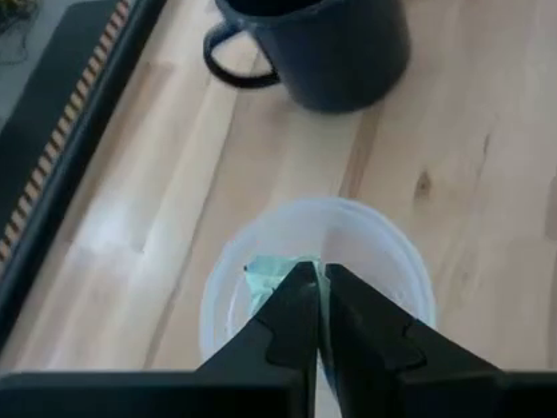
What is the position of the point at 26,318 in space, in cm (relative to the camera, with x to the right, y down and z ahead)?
(-19.6, 8.5, 33.4)

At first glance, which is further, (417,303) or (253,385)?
(417,303)

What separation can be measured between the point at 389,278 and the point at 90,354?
20.9 cm

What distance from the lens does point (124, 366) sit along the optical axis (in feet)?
0.92

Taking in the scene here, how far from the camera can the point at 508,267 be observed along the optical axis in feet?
0.68

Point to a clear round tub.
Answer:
[386,251]

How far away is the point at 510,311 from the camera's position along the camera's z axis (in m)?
0.20

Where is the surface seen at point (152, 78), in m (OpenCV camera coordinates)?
(-0.110, -0.115, 0.378)

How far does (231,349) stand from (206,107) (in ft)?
0.96

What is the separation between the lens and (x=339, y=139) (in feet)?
0.90

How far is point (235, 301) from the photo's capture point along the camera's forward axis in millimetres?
212

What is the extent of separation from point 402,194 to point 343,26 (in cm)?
9.6

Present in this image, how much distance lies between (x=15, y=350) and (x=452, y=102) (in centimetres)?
35.4

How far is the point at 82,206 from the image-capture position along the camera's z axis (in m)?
0.35

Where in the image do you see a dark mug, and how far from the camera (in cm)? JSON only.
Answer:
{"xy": [310, 23], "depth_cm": 20.7}

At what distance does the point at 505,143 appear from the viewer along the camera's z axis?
23.0 cm

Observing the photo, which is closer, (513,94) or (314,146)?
(513,94)

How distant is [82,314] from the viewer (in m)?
0.31

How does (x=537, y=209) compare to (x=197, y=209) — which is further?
(x=197, y=209)
